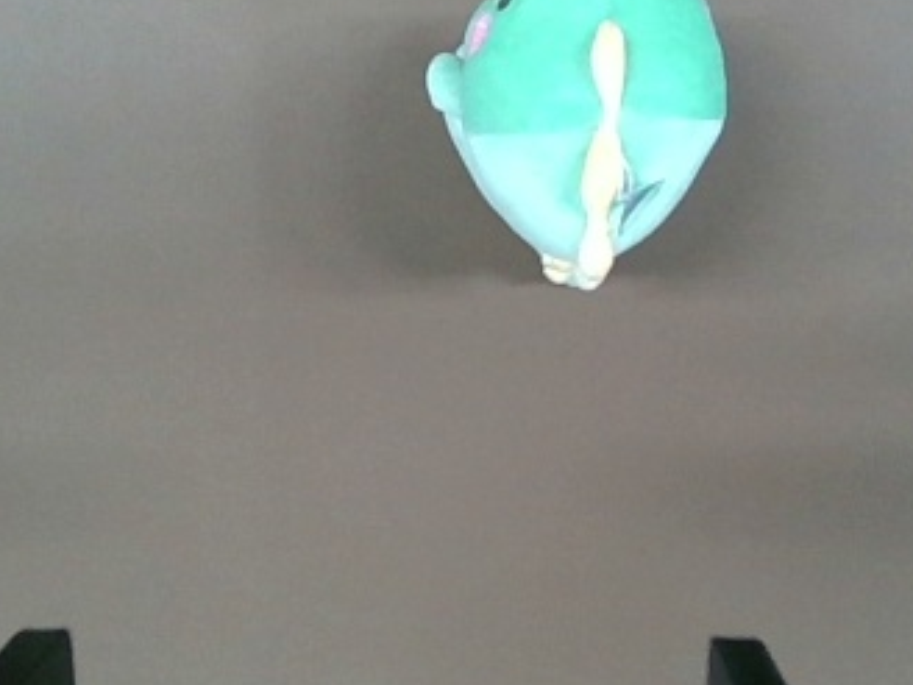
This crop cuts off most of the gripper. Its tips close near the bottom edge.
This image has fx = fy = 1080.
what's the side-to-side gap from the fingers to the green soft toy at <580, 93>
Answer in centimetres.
5.2 cm to the right, roughly.

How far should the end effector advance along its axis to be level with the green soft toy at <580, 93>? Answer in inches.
9.2 in in the pointing direction.

